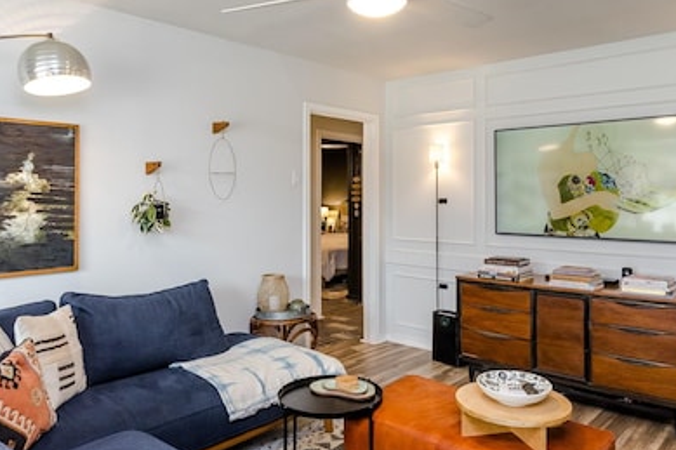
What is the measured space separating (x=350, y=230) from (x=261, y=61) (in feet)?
11.8

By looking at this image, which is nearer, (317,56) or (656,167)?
(656,167)

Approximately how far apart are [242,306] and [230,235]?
53cm

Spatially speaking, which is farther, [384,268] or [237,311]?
[384,268]

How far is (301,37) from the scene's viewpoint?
3.80 metres

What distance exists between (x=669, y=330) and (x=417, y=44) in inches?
97.4

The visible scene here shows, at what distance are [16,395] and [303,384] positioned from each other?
1117mm

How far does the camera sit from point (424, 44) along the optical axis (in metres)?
3.96

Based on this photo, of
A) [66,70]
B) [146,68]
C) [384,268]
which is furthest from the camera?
[384,268]

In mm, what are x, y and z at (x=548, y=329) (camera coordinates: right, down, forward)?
(1417, 693, 3744)

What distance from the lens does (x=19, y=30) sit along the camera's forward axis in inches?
118

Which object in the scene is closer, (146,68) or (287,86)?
(146,68)

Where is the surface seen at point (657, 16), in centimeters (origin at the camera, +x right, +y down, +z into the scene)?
(196, -128, 327)

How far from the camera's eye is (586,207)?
4028mm

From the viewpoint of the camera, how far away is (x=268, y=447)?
308cm

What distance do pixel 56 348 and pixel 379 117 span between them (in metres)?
3.49

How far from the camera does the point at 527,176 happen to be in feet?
14.2

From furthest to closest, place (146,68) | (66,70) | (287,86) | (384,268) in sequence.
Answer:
1. (384,268)
2. (287,86)
3. (146,68)
4. (66,70)

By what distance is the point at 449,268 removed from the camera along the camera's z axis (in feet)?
16.2

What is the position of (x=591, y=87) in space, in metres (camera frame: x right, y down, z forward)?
(1.88, -1.02, 3.99)

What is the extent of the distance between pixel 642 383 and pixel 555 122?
1938 mm

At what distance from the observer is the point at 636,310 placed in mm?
3344

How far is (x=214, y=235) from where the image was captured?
3937 millimetres
